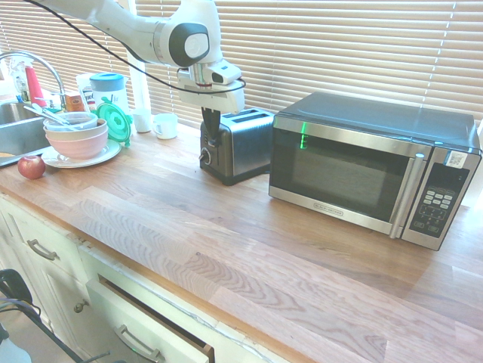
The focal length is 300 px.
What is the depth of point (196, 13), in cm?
61.8
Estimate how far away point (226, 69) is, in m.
0.698
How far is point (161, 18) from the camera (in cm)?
61.3
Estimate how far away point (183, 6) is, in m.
0.614
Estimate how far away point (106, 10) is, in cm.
56.2
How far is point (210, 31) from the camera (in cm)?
65.4
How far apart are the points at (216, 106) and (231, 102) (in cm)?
5.3
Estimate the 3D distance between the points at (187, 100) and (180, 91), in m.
0.028
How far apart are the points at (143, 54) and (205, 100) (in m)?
0.187
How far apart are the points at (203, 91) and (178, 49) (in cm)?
17.8
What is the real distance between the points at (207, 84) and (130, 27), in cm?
20.3
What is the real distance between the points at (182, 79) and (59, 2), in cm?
37.7
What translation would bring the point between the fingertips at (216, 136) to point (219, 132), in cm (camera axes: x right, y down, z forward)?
0.9, -0.9, -1.1
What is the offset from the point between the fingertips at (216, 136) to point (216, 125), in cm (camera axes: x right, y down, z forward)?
0.3, -2.3, -3.9
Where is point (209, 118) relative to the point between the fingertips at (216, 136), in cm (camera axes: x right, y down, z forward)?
-1.5, -4.3, -4.1
